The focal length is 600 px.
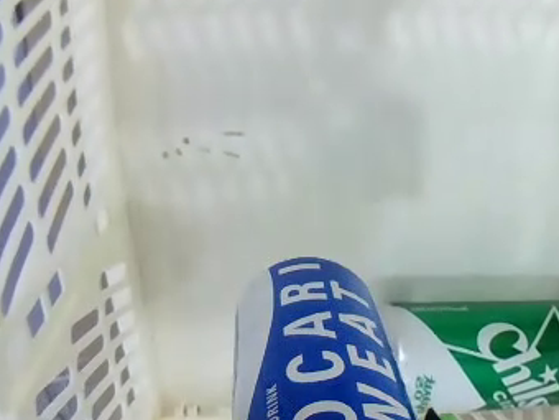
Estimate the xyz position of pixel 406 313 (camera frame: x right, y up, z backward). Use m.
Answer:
(0.056, -0.046, -0.257)

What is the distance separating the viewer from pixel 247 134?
25.4cm

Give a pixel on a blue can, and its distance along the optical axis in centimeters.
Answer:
(331, 406), 12.3 centimeters

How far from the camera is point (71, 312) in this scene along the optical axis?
19.7cm

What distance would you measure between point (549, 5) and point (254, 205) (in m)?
0.16

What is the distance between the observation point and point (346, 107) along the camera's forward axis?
0.25 m

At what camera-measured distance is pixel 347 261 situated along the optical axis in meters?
0.28

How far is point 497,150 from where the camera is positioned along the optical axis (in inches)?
10.02

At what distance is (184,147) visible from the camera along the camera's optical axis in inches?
10.11

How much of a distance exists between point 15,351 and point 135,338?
0.422ft

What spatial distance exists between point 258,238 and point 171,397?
0.340 ft

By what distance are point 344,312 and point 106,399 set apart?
0.12 m

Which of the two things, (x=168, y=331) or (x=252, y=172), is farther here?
(x=168, y=331)

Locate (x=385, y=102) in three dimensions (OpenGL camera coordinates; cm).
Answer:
(4.4, 4.6, -24.9)

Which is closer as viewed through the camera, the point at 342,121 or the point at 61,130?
the point at 61,130

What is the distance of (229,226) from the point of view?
27.0cm

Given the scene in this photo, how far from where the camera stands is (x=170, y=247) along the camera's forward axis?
27.4cm

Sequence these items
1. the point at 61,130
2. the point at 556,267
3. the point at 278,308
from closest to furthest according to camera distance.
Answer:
the point at 278,308 → the point at 61,130 → the point at 556,267
